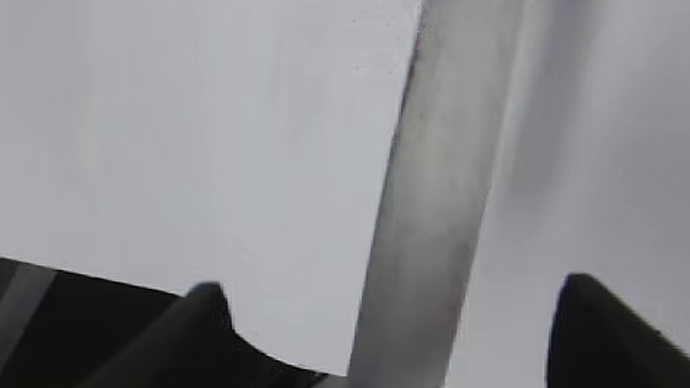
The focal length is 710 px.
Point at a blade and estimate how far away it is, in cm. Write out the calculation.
Position in the image: (442, 185)
Edge pixels: (396, 130), (495, 151)
Size in pixels = √((495 − 396)² + (151 − 130)²) = 101 px
True size ≈ 1.8 cm
Distance = focal length × true size ÷ size in pixels = 710 × 1.8 ÷ 101 = 12.7 cm
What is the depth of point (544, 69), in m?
0.26
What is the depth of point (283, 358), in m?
0.31
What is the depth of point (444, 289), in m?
0.13
